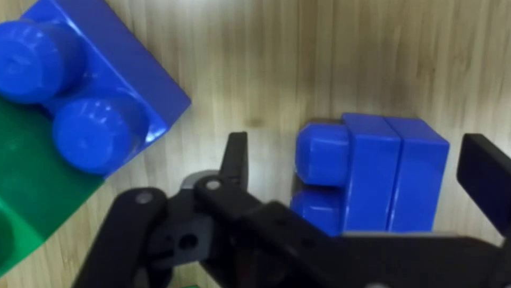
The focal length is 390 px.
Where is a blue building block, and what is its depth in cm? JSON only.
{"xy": [65, 59], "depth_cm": 12.4}
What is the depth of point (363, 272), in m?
0.07
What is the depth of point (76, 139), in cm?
12.6
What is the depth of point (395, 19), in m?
0.17
